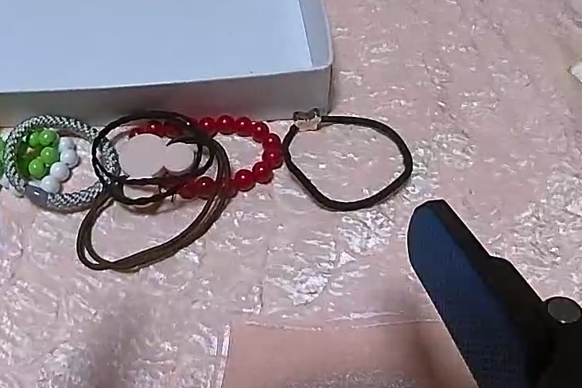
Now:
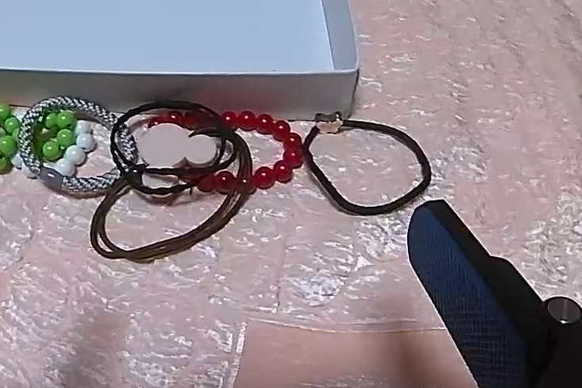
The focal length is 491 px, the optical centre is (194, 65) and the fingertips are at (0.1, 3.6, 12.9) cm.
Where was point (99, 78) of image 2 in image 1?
[79, 94]
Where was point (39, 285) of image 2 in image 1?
[30, 300]
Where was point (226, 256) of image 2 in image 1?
[210, 260]
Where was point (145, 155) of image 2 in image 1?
[125, 167]
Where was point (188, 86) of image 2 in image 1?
[165, 95]
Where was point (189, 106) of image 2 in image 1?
[166, 116]
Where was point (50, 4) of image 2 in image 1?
[31, 24]
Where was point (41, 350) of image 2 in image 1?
[35, 362]
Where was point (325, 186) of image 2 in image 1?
[305, 185]
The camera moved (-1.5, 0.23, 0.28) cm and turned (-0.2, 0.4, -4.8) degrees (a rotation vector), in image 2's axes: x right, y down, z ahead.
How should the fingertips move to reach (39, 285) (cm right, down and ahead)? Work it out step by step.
Match in image 1: (30, 300)
Lens distortion: too large to triangulate
Depth by eye ≈ 17.9 cm
Right of the camera ≈ -6.3 cm
Down from the camera ≈ 9.0 cm
From the fingertips = (right, down, depth) - fingertips = (-6.3, 9.0, 17.9) - (0.1, 3.6, 12.9) = (-6.4, 5.4, 5.0) cm
Between the fingers? no
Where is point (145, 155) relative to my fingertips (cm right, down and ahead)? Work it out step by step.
Match in image 1: (125, 167)
Lens distortion: small
Corrected for the turn = (125, 167) rotated by (0.2, -0.4, 4.8) degrees = (113, 159)
Disparity in x = 113 - 145 = -32 px
Pixels from centre = 113 - 194 = -81 px
Depth = (focal length * move right - pixels from centre * move ahead) / disparity = (491 * (-1.5) - (-81) * 0.28) / (-32) = (-736.5 - (-22.68)) / (-32) = -713.82 / (-32) = 22.3 cm
Right of the camera = (x - centre x) * depth / focal length = (145 - 194) * 22.3 / 491 = -2.2 cm
Down from the camera = (y - centre y) * depth / focal length = (155 - 65) * 22.3 / 491 = 4.1 cm
From the fingertips = (right, down, depth) - fingertips = (-2.2, 4.1, 22.3) - (0.1, 3.6, 12.9) = (-2.3, 0.5, 9.4) cm
Between the fingers? no
